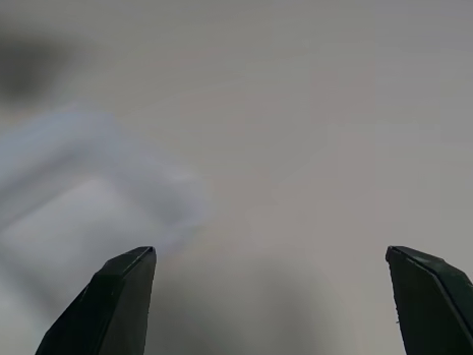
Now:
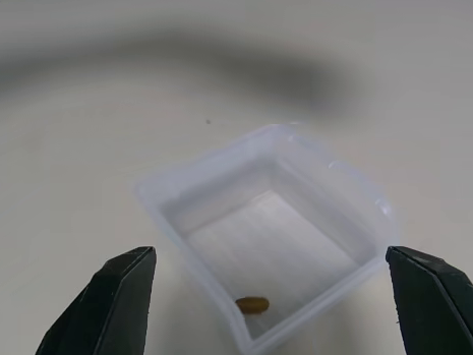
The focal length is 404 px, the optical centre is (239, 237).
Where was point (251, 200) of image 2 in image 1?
[69, 189]
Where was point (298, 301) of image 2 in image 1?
hidden
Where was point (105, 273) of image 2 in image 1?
on the gripper
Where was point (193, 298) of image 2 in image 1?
[7, 297]
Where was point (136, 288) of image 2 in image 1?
on the gripper
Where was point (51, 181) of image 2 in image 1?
out of view
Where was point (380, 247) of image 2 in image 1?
[195, 215]
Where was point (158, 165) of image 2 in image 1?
out of view
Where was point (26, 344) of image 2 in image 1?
out of view
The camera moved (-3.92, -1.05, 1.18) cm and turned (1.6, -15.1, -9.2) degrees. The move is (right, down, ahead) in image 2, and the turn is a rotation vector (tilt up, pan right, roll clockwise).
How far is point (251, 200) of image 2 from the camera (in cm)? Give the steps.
In image 1: (69, 189)
Lens distortion: small
With the camera's turn undone = (69, 189) rotated by (-1.6, 15.1, 9.2) degrees = (192, 187)
Shift in x = 192 − 251 = -59 px
Pixels from centre = 192 − 239 = -47 px
Depth = (focal length × move right − pixels from centre × move ahead) ÷ shift = (404 × (-3.92) − (-47) × 1.18) ÷ (-59) = (-1583.68 − (-55.46)) ÷ (-59) = -1528.22 ÷ (-59) = 25.9 cm
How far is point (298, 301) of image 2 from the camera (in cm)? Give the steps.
In image 1: hidden, so can't triangulate
Depth ≈ 20.2 cm
